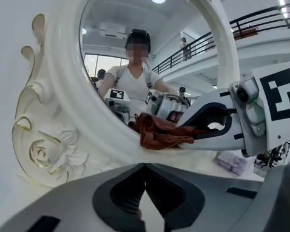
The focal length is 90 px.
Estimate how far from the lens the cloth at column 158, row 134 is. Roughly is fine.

13 cm.

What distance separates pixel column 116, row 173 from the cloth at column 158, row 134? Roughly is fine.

8 cm.

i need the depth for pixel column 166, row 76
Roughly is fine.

440 cm.

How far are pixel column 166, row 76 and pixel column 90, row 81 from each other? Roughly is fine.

483 cm.

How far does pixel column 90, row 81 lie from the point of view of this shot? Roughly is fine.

13 cm.

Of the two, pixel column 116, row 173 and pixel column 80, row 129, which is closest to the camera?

Pixel column 116, row 173.

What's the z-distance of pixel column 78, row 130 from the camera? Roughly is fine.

11 cm.

